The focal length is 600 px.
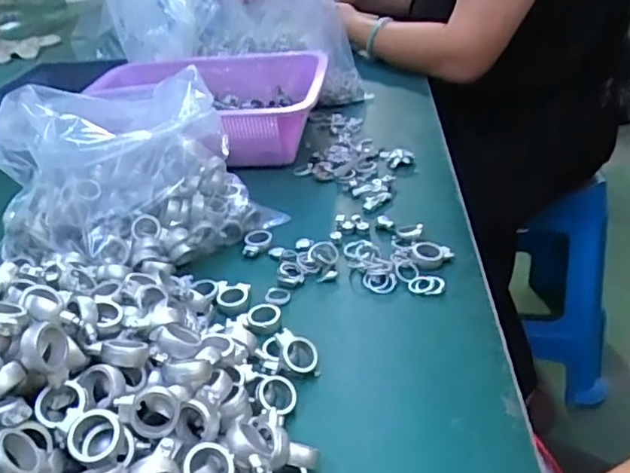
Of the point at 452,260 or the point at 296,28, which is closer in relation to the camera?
the point at 452,260

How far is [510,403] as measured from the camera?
1.249 feet

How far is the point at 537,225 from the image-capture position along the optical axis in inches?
41.40

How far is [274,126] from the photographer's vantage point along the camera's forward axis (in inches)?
24.70

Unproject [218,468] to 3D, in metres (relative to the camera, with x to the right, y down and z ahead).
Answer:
(-0.050, 0.120, 0.309)

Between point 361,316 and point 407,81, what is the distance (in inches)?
19.10

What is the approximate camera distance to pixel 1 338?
0.299 metres

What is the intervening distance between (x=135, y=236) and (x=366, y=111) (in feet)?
1.306

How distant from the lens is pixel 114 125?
583mm

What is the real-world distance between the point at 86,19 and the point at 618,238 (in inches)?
54.60

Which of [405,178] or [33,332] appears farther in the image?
[405,178]

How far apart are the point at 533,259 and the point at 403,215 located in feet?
3.145

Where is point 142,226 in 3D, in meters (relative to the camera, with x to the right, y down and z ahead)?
(-0.153, -0.009, 0.525)

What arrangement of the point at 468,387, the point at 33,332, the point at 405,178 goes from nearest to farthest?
1. the point at 33,332
2. the point at 468,387
3. the point at 405,178

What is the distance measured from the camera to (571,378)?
3.956 ft

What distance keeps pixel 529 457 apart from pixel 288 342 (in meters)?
0.163

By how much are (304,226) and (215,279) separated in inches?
4.31

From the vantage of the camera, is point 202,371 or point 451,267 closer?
point 202,371

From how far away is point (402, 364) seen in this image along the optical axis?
1.368 feet

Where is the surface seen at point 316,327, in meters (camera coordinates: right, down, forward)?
(0.001, 0.069, 0.455)

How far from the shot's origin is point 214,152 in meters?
0.576

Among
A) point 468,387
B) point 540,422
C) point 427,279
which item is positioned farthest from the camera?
point 540,422

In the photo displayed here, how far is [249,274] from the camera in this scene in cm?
51.2
